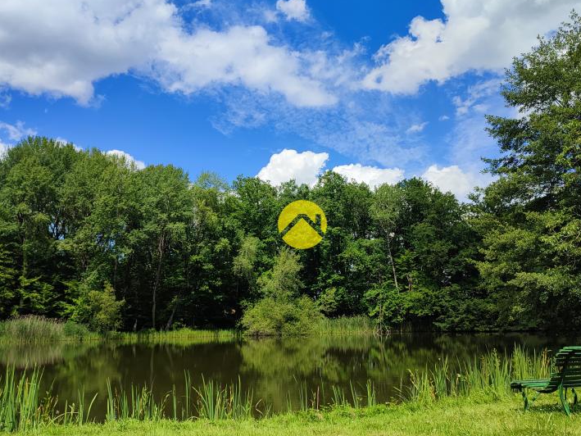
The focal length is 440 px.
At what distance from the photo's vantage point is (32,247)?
30.5 meters

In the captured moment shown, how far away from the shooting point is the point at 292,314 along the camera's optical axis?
2886cm

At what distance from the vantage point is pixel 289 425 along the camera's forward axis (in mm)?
6048

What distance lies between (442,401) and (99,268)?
29.2 metres

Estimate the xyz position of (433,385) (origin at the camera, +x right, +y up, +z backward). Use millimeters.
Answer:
(3030, -3560, -9112)

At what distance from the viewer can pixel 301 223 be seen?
3958 centimetres

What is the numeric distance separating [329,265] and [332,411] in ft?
103

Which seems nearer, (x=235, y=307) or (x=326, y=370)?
(x=326, y=370)

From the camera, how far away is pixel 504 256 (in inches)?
665

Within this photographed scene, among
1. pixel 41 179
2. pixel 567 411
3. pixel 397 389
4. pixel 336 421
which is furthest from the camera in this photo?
pixel 41 179

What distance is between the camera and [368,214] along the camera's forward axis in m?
39.4

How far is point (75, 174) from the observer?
3424 cm

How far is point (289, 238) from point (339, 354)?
19.8 metres

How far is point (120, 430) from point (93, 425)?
89cm

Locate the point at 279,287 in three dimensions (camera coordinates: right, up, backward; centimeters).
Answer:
(-71, -476, -2982)

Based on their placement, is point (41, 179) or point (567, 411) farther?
point (41, 179)

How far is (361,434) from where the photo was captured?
4608 mm

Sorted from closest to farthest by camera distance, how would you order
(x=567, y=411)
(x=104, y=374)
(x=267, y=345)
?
(x=567, y=411) < (x=104, y=374) < (x=267, y=345)

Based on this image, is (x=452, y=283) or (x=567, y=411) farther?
(x=452, y=283)

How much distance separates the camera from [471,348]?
19.2 meters

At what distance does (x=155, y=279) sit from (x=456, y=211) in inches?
977

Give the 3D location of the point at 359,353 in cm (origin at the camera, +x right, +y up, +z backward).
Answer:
(298, -586, -1865)

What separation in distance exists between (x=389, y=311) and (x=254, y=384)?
75.0 feet
